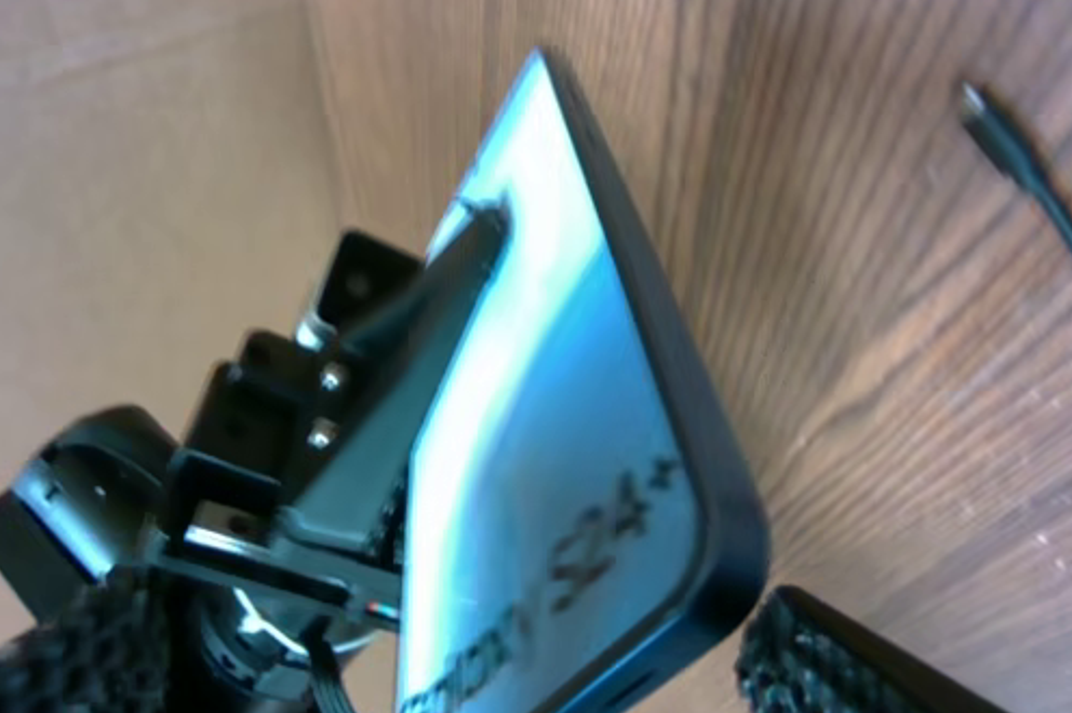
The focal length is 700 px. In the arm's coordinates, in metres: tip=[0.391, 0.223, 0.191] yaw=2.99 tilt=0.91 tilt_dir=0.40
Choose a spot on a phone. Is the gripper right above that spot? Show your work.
Phone: at (591, 545)
Where the gripper would land: (506, 588)
Offset right in the picture ≈ 0.008 m
Offset up in the picture ≈ 0.016 m
Picture right, in the arm's axes = (cos(yaw), sin(yaw)) = (cos(2.99), sin(2.99)) = (-0.989, 0.151)
Picture up, in the arm's axes = (-sin(yaw), cos(yaw)) = (-0.151, -0.989)
Move = offset right × picture right + offset up × picture up = 0.008 × (-0.989, 0.151) + 0.016 × (-0.151, -0.989) = (-0.010, -0.015) m
Target = tip + move = (0.391, 0.223) + (-0.010, -0.015) = (0.381, 0.208) m
Length of the move = √((-0.010)² + (-0.015)²) = 0.018 m
Lined up (within 0.02 m)? 0.018 < 0.02, so yes
